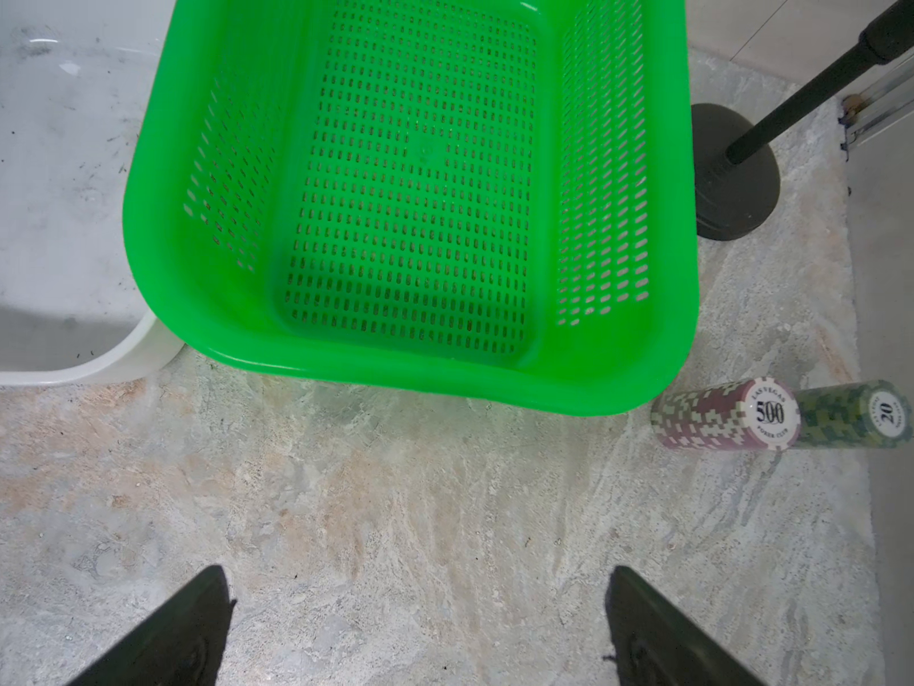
(1) To get the white tub seen at x=15, y=87 out of the picture by the shortest sideways route, do I slide it left or right?
Solution: left
(2) If the white tub seen at x=15, y=87 were nudged toward the picture's centre line, which way would it travel, right or left?
Solution: right
